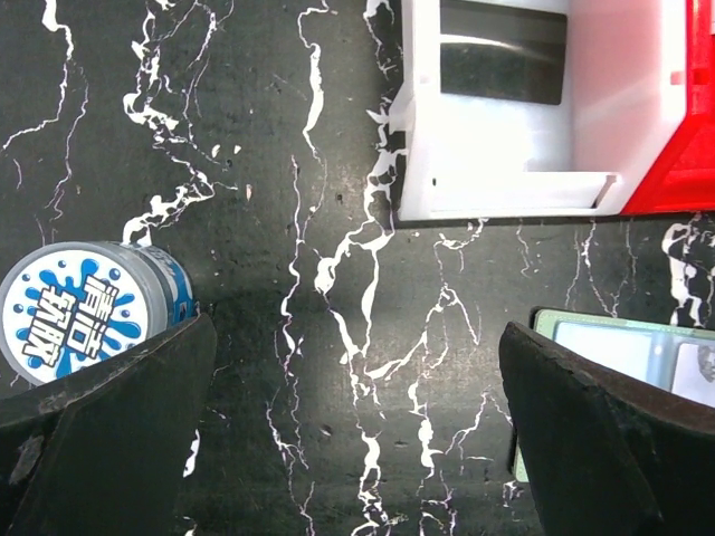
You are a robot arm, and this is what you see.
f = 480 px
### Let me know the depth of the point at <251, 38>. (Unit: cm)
The camera sees the point at <251, 38> at a depth of 27 centimeters.

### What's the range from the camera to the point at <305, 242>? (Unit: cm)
Relative to the camera, the point at <305, 242> sits at a depth of 28 centimeters.

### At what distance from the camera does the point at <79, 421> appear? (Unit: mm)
Along the camera's viewing axis, the point at <79, 421> is 80 millimeters out.

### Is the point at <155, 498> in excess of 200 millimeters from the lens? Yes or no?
no

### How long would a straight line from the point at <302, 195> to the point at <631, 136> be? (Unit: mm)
The point at <302, 195> and the point at <631, 136> sit about 171 millimeters from each other.

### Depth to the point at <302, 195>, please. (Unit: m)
The z-distance from the camera to the point at <302, 195> is 0.27 meters.

